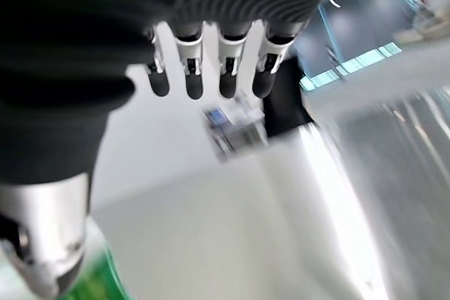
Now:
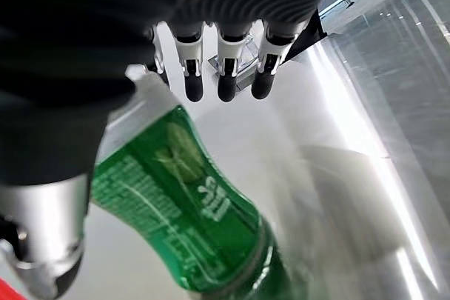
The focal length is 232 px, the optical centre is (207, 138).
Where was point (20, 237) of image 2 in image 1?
on the gripper
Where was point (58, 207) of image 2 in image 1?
on the gripper
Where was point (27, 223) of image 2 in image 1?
on the gripper
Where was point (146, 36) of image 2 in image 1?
on the gripper
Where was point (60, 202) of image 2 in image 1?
on the gripper
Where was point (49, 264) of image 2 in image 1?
on the gripper
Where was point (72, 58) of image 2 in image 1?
on the gripper
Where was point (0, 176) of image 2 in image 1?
on the gripper
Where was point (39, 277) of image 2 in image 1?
on the gripper
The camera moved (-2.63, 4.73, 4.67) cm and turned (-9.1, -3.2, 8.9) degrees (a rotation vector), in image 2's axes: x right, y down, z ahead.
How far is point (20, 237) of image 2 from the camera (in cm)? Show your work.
Same point in image 1: it moves with the camera, so can't triangulate
Estimated depth ≈ 6.1 cm
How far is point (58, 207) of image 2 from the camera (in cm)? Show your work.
Same point in image 1: it moves with the camera, so can't triangulate
Estimated depth ≈ 6.2 cm
